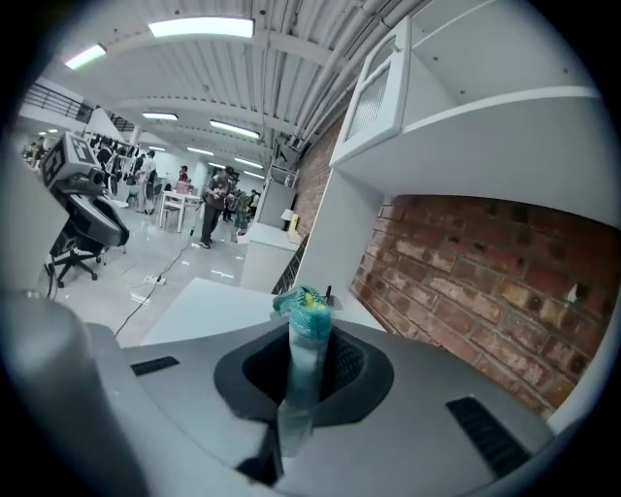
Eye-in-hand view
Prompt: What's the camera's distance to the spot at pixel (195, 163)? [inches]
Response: about 138.9 inches

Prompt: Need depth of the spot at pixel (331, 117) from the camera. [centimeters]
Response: about 172.0 centimeters

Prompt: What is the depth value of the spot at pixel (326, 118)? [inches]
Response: about 68.5 inches

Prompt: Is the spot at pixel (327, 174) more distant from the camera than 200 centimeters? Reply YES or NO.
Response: NO

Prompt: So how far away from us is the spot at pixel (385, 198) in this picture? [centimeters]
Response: about 61.1 centimeters

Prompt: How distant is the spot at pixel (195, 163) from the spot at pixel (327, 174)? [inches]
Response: about 184.2 inches

